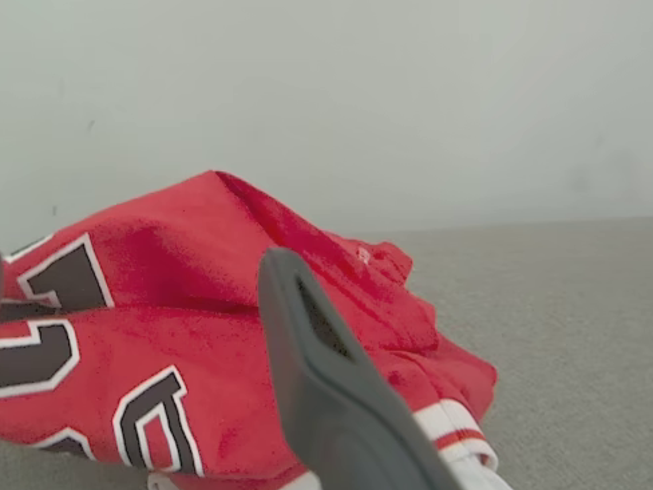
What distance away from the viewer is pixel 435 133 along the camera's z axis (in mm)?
813

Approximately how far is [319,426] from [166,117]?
58.2 cm

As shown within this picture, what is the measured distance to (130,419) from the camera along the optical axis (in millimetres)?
189

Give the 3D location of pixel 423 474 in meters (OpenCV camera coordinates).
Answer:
(0.009, 0.024, 0.073)

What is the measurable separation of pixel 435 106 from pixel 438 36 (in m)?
0.08

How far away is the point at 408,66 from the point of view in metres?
0.74

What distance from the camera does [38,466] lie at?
0.25m

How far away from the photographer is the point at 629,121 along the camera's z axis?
977mm

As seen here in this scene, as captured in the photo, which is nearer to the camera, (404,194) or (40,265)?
(40,265)

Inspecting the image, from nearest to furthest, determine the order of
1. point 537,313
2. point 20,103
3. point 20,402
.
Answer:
point 20,402 < point 537,313 < point 20,103

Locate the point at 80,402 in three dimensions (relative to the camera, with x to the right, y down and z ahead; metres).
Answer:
(-0.073, 0.048, 0.188)

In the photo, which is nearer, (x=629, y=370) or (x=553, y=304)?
(x=629, y=370)

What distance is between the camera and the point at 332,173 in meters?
0.77

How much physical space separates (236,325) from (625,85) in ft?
2.75

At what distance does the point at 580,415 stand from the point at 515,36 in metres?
0.56

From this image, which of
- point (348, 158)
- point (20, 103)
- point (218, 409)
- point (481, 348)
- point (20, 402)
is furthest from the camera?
point (348, 158)

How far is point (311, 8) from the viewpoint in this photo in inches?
25.55

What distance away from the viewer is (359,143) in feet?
2.51

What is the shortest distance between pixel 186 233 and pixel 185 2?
1.387 ft

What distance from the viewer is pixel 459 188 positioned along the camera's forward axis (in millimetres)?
881

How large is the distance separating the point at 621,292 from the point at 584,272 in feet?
0.09

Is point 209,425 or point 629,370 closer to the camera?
point 209,425

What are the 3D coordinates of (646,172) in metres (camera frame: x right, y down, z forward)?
(0.434, -0.104, 1.059)
